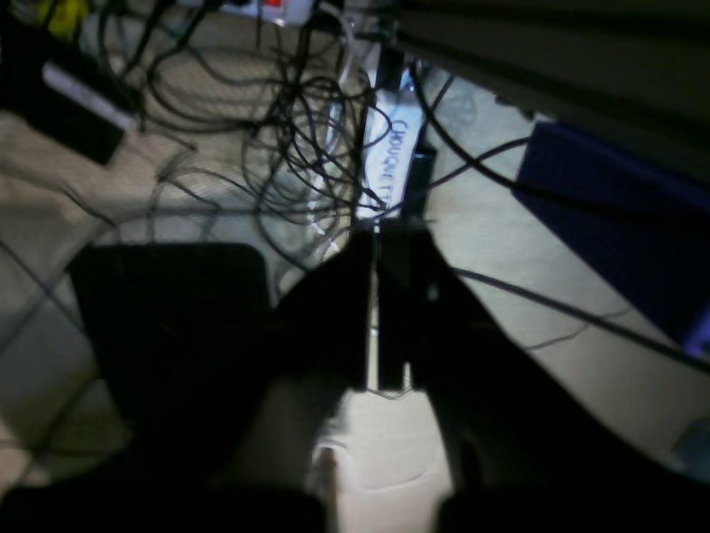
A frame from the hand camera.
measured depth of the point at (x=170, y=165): 21.2 in.
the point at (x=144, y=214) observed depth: 22.3 in.
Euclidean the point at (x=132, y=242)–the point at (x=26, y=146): 6.1 in.
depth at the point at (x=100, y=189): 21.5 in.
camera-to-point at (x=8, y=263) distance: 22.9 in.
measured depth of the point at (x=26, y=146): 20.2 in.
